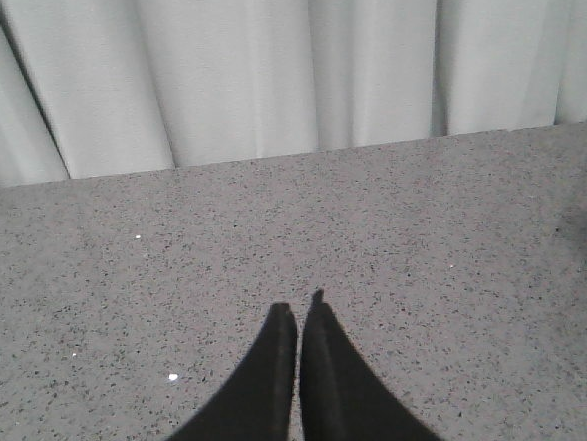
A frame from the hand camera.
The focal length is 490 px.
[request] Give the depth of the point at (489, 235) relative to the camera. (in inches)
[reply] 16.8 in
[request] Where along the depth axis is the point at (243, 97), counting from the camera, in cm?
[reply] 50.6 cm
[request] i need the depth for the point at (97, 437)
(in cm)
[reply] 30.3 cm
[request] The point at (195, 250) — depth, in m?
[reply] 0.423 m
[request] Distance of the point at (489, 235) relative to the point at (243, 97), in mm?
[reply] 275 mm
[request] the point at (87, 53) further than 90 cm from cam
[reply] No
